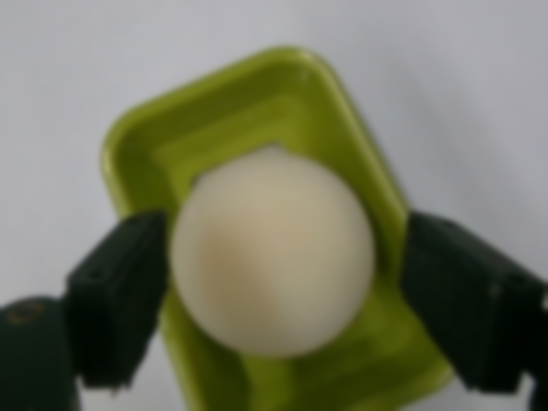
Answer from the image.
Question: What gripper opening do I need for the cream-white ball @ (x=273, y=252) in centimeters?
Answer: 6.4 cm

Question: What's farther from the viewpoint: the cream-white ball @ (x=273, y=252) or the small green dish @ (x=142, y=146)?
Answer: the small green dish

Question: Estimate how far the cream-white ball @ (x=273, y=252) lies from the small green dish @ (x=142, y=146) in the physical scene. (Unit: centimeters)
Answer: 7.0 cm

